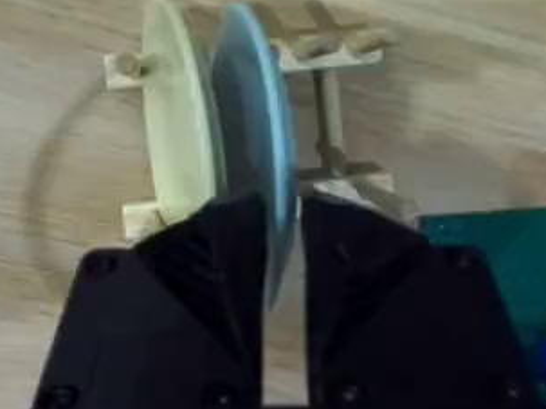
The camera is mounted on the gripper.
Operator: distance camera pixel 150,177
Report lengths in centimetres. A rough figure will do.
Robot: 31 centimetres, roughly.
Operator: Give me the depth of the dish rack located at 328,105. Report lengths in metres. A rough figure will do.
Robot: That's 0.32 metres.
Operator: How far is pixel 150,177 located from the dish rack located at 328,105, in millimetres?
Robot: Just about 92 millimetres.
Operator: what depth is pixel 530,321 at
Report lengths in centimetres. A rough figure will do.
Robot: About 35 centimetres from the camera.
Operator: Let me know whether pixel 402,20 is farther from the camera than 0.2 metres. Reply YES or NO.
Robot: YES
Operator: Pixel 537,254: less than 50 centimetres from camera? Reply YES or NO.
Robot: YES
